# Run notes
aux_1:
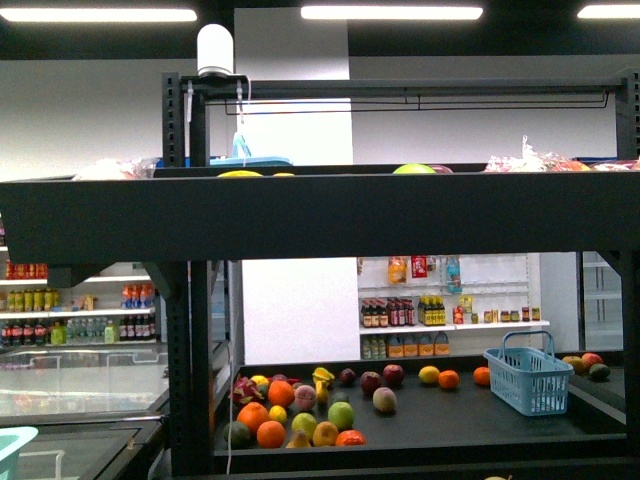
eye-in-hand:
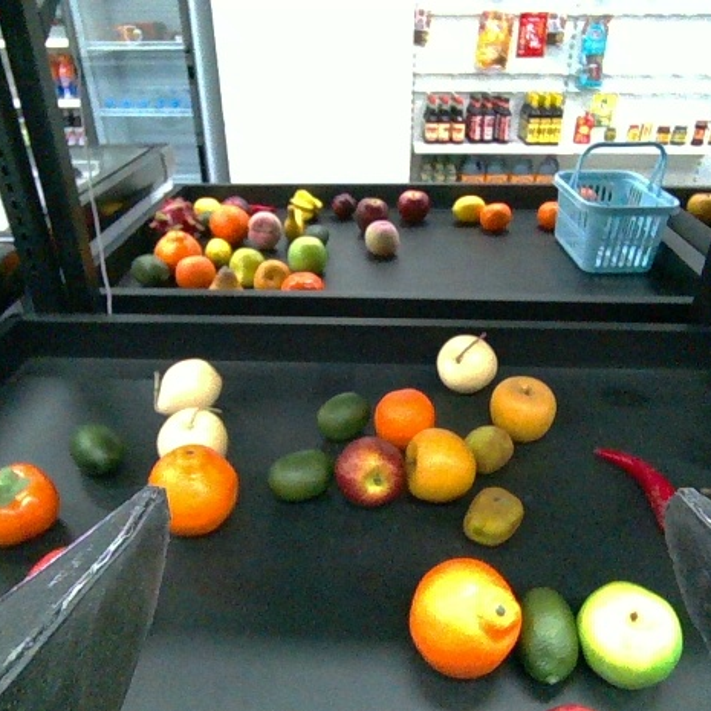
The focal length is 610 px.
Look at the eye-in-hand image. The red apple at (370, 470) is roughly 3.1 in across.
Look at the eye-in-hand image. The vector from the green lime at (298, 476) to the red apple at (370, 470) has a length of 3.3 in.
